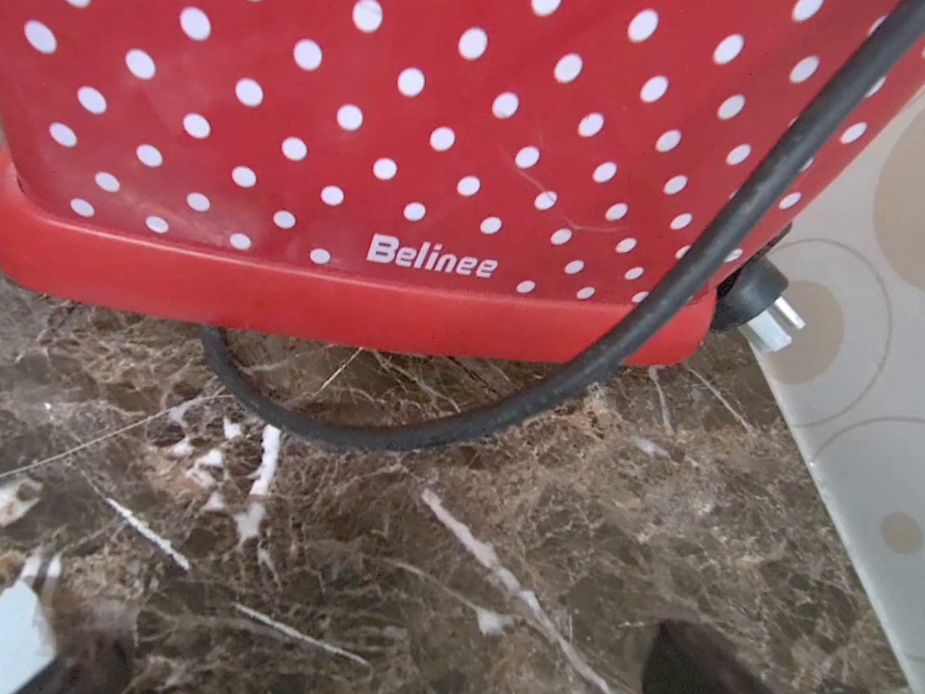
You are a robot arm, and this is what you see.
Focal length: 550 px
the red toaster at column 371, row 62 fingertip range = 0.114 m
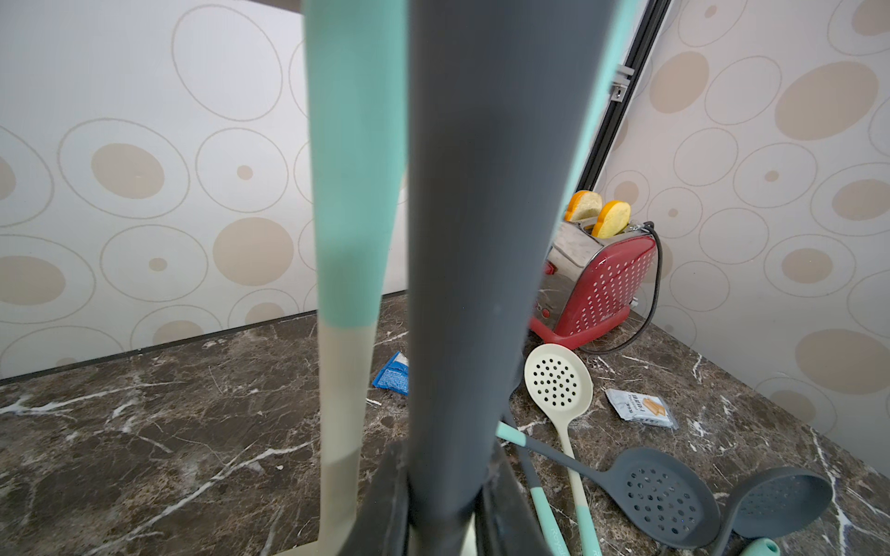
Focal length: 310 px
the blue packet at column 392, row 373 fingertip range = 0.348 m
